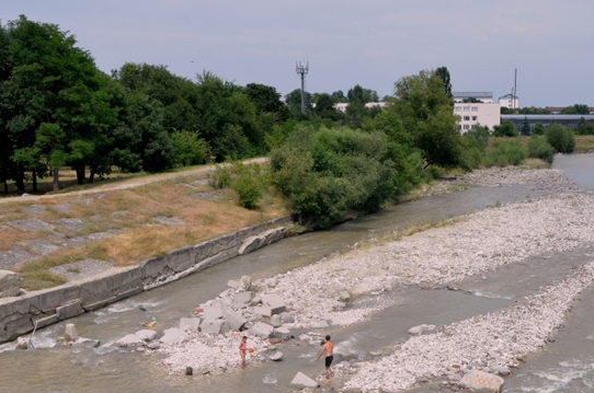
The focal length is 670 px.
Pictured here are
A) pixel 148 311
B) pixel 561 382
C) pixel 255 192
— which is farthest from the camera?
pixel 255 192

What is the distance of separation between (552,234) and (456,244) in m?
7.00

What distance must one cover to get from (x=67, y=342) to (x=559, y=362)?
46.0 ft

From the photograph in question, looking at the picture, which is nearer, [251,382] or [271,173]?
[251,382]

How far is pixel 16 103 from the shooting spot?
3761 centimetres

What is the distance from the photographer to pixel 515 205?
48.7 m

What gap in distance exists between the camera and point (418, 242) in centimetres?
3305

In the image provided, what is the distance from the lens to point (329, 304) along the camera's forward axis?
22.4 metres

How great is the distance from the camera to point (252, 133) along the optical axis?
67494 mm

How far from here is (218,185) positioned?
145ft

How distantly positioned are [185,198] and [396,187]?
60.0 feet

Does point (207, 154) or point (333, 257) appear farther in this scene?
point (207, 154)

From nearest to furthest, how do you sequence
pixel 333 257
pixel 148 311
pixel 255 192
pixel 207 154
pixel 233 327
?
pixel 233 327, pixel 148 311, pixel 333 257, pixel 255 192, pixel 207 154

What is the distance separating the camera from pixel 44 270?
25.4 m

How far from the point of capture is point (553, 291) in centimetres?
2327

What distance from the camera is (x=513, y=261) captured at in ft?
95.7

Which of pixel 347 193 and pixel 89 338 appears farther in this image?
pixel 347 193

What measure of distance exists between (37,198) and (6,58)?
9339 mm

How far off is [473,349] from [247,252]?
64.4 ft

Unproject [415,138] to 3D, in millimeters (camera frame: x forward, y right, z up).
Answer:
(65961, 11719, 5708)

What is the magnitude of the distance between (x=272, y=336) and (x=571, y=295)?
36.1 ft

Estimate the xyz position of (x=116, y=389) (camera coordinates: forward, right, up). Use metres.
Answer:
(16.51, -4.31, -4.66)

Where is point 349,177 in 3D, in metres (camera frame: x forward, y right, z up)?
(44.69, 3.48, 1.21)
